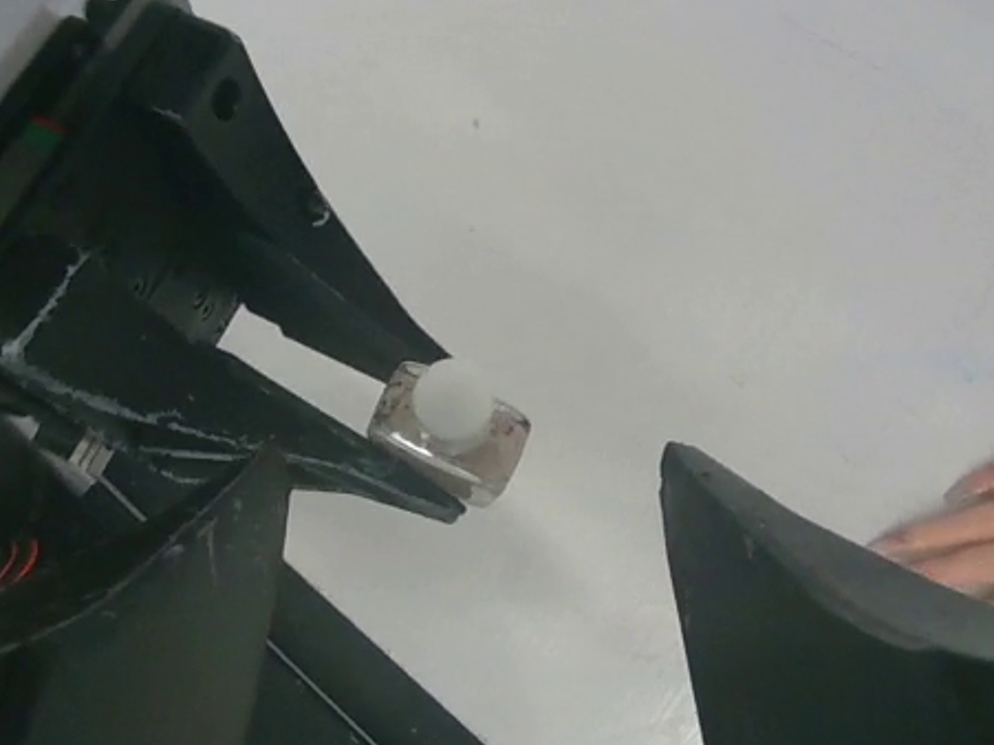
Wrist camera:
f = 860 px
how long the small polish bottle in real life
Give it in centimetres. Answer in JSON.

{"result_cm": 3.6}

I need the width of the small polish bottle. Give it in centimetres. Answer in JSON.

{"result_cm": 2.5}

Estimate how far from the lens the small polish bottle is. Give it in centimetres. Answer in JSON.

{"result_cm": 19.1}

